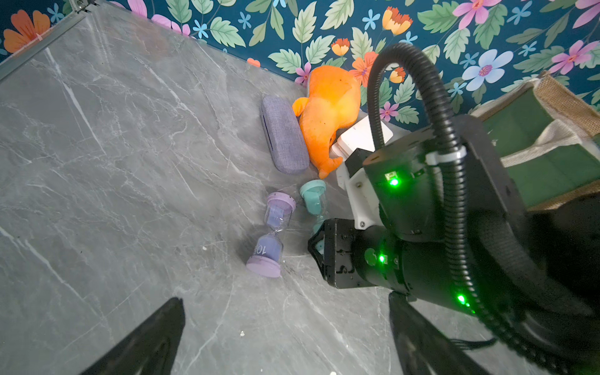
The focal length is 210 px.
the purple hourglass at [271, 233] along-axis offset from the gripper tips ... 6.7 in.
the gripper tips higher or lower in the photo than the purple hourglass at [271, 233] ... Lower.
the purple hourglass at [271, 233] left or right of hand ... Left.
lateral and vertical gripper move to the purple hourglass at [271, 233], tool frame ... Left: 1.0 in and down: 3.8 in.
